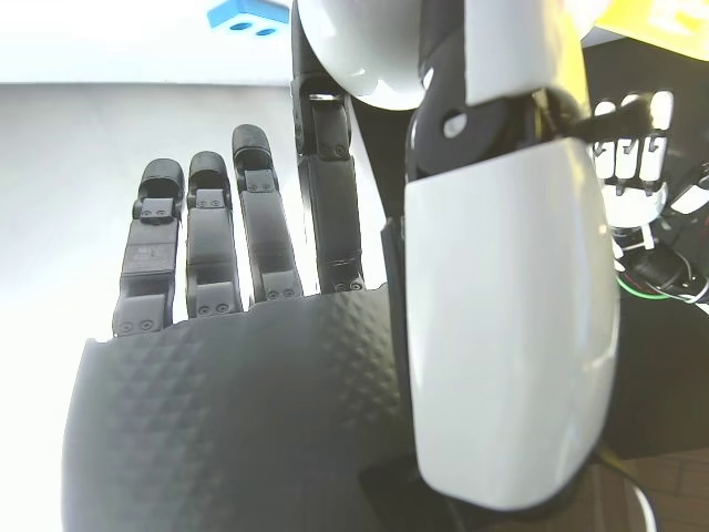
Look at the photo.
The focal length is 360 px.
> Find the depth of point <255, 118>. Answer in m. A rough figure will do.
0.42
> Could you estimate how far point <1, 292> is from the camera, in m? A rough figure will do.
0.26
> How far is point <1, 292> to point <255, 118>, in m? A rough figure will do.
0.31
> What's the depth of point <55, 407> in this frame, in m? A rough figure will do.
0.28
